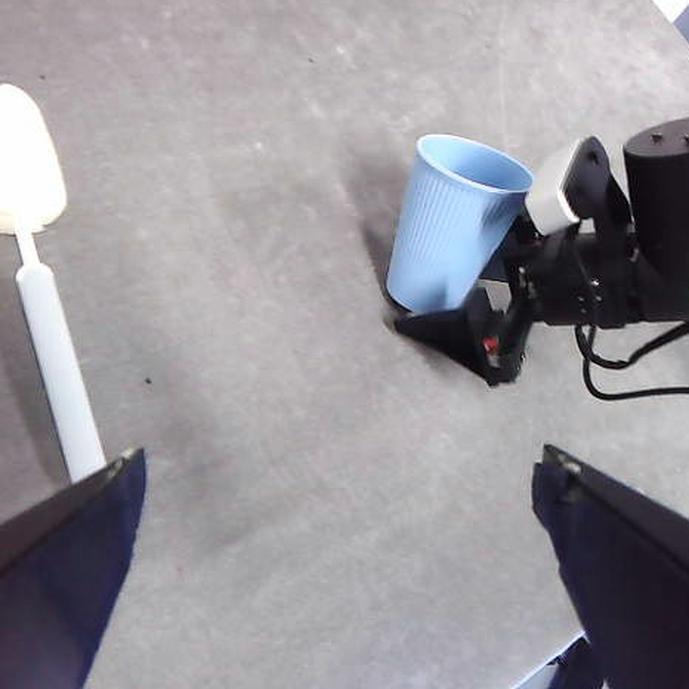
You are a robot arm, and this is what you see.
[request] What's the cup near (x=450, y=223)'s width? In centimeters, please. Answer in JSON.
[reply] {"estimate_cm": 7.0}
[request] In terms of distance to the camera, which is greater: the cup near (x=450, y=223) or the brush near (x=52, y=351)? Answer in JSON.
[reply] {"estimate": "cup"}
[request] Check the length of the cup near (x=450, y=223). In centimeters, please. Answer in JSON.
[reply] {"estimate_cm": 12.2}
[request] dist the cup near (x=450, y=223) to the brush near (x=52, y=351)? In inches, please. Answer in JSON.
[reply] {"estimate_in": 9.8}
